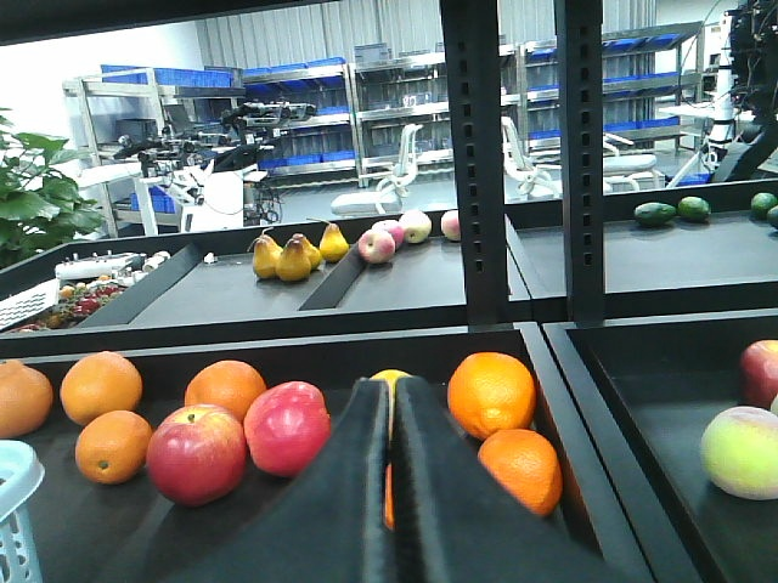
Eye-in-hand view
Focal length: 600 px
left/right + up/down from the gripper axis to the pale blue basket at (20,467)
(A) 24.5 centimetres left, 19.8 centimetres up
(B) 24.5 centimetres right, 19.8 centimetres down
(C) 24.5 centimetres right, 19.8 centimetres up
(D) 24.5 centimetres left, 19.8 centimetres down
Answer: D
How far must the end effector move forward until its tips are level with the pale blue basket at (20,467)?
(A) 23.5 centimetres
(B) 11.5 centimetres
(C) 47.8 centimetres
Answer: A
